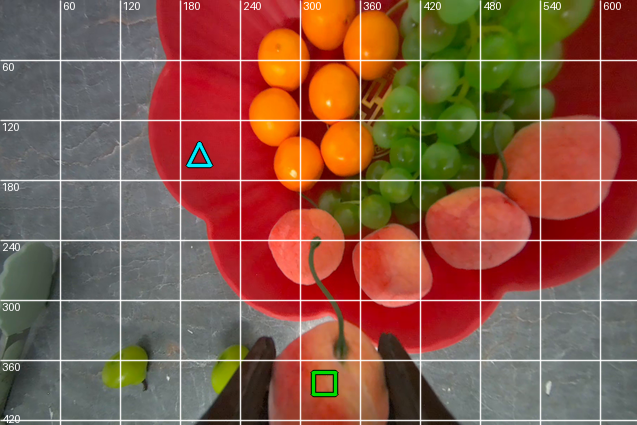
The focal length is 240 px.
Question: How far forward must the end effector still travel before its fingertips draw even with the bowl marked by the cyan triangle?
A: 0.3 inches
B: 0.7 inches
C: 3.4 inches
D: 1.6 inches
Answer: C

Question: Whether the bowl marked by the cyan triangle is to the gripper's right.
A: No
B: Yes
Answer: A

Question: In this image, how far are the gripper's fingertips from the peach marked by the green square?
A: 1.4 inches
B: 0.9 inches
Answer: B

